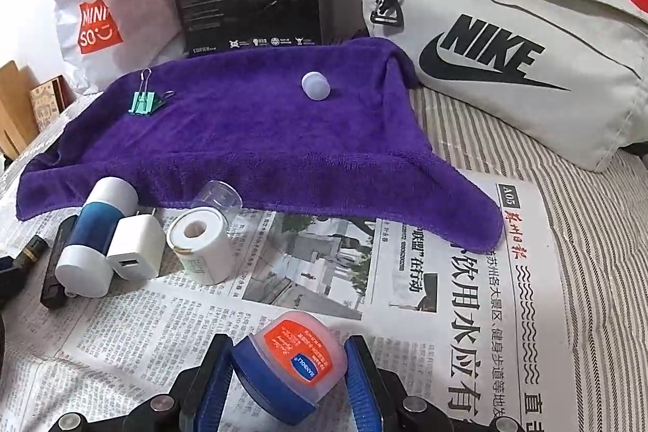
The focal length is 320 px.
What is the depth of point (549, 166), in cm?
19.7
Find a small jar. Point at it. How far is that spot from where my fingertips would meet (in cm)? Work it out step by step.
Where the fingertips would meet: pixel (291, 350), depth: about 12.9 cm
Small jar: pixel (292, 361), depth: about 10.2 cm
Forward = object depth - fingertip depth = 10.2 - 12.9 = -2.7 cm
Right of the fingertips: about 0.0 cm
Down from the fingertips: about -0.4 cm
Distance = sqrt(forward^2 + right^2 + down^2) = sqrt((-2.7)^2 + 0.0^2 + (-0.4)^2) = 2.7 cm
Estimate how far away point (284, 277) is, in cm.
16.5
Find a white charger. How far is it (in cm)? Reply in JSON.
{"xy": [137, 245], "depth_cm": 15.8}
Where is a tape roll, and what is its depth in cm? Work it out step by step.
Pixel: (198, 235)
Edge pixels: (184, 213), (227, 278)
Size in the image = sqrt((227 - 184)^2 + (278 - 213)^2) = 78 px
Actual size: about 4.1 cm
Distance = focal length * actual size / size in the image = 320 * 4.1 / 78 = 16.8 cm
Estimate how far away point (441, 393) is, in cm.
11.8
